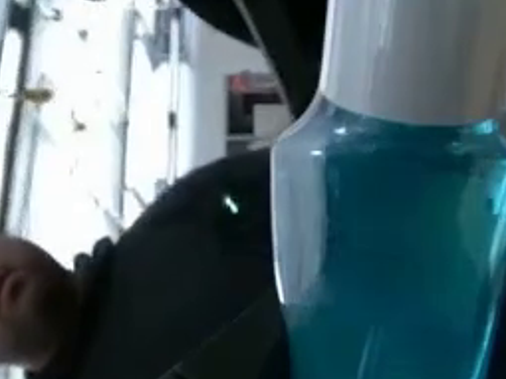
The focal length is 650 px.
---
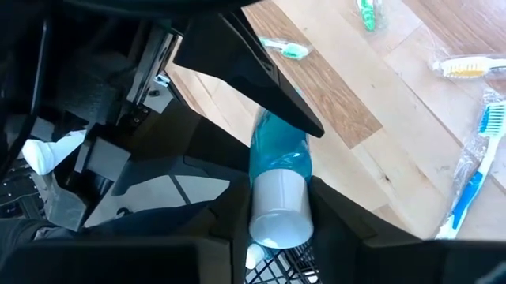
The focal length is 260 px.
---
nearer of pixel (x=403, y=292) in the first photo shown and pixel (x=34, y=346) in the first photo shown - Pixel (x=403, y=292) in the first photo shown
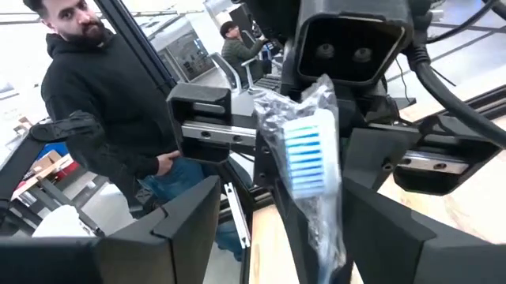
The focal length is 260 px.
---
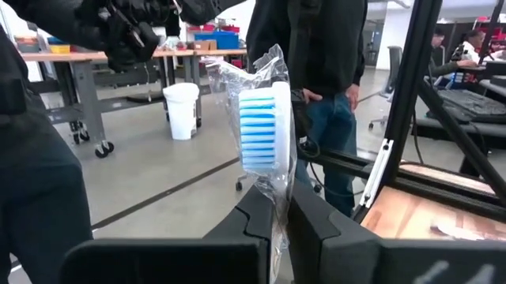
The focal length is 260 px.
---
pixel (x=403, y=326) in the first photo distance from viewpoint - 8.0 cm
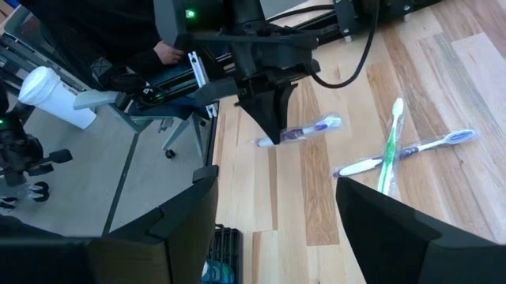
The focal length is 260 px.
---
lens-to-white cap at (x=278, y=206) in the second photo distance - 8.6 cm
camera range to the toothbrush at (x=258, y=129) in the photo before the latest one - 8.8 cm
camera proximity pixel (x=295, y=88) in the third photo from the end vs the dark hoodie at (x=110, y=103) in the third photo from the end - Pixel (x=295, y=88) in the third photo from the end
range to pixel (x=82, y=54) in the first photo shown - 422.9 cm
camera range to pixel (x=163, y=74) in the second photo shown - 48.2 cm
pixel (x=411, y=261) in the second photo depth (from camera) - 4.2 cm
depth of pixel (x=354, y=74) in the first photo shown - 7.4 cm
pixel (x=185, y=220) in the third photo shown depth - 6.8 cm
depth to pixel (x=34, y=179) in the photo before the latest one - 54.7 cm
